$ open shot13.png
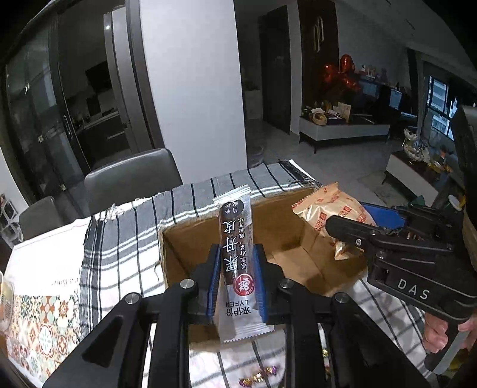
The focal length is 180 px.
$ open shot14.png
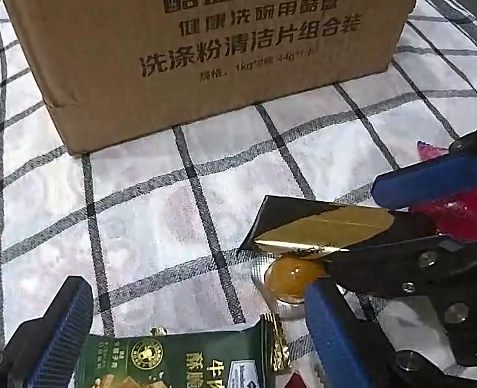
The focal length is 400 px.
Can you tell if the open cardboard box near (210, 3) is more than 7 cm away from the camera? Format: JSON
{"estimate": true}
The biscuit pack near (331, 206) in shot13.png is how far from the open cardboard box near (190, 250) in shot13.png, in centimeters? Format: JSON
{"estimate_cm": 19.7}
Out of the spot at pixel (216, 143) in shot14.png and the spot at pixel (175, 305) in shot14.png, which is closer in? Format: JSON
{"estimate": "spot at pixel (175, 305) in shot14.png"}
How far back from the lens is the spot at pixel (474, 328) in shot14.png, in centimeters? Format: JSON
{"estimate_cm": 8.1}
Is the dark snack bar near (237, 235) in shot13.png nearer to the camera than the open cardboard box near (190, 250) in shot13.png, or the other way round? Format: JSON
{"estimate": "dark snack bar"}
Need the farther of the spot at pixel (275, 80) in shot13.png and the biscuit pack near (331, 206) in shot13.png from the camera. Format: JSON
{"estimate": "spot at pixel (275, 80) in shot13.png"}
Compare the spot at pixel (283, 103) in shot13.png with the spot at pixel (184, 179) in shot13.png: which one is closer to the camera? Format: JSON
{"estimate": "spot at pixel (184, 179) in shot13.png"}
